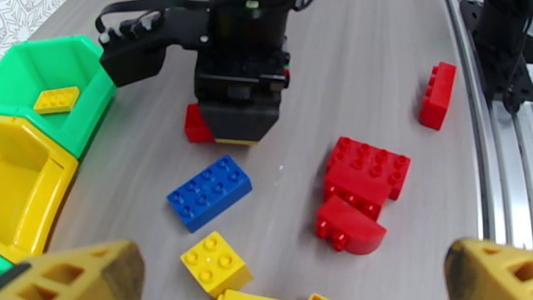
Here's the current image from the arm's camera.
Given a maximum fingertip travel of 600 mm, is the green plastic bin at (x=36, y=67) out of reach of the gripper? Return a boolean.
False
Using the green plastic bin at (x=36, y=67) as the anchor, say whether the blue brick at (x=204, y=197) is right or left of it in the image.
Right.
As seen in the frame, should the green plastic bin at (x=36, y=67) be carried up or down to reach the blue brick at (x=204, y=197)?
Down.
